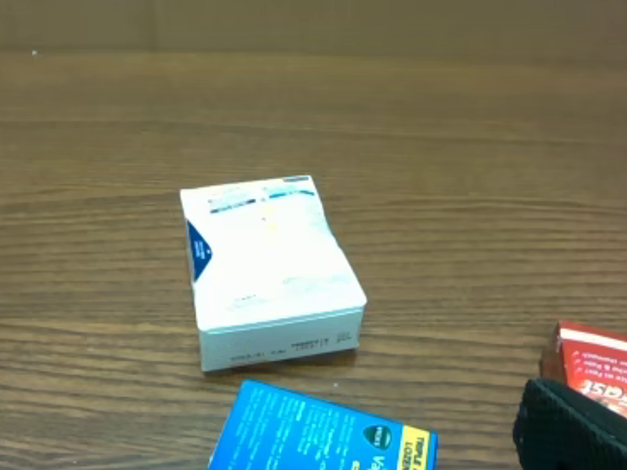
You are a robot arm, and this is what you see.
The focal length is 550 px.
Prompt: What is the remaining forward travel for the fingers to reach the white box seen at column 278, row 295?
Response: That'd be 149 mm.

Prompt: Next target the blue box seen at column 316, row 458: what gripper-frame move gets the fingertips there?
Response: 26 mm to the right, 102 mm down and 78 mm forward.

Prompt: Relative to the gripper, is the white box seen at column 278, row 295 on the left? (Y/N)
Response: N.

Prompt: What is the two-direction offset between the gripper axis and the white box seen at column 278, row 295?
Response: It's 15 mm to the right and 75 mm down in the gripper's frame.

